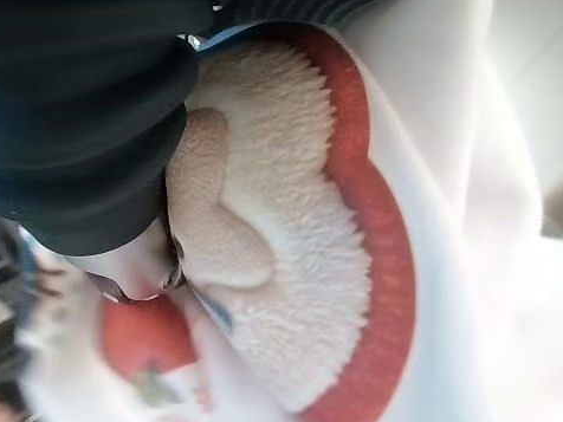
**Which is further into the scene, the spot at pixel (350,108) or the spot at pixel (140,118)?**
Of the spot at pixel (350,108) and the spot at pixel (140,118), the one with the larger depth is the spot at pixel (350,108).

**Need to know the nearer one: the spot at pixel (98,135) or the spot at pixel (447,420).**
Looking at the spot at pixel (98,135) and the spot at pixel (447,420), what sits nearer the lens is the spot at pixel (98,135).

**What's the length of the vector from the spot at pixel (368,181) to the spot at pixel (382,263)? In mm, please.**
The Euclidean distance from the spot at pixel (368,181) to the spot at pixel (382,263) measures 19 millimeters.

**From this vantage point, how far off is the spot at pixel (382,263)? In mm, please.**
The distance between the lens and the spot at pixel (382,263) is 89 millimeters.

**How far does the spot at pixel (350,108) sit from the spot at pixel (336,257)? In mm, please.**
The segment joining the spot at pixel (336,257) and the spot at pixel (350,108) has a length of 35 millimeters.

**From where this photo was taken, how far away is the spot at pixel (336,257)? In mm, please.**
The photo places the spot at pixel (336,257) at a depth of 92 millimeters.

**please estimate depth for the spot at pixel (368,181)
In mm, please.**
From where the picture was taken, the spot at pixel (368,181) is about 86 millimeters away.

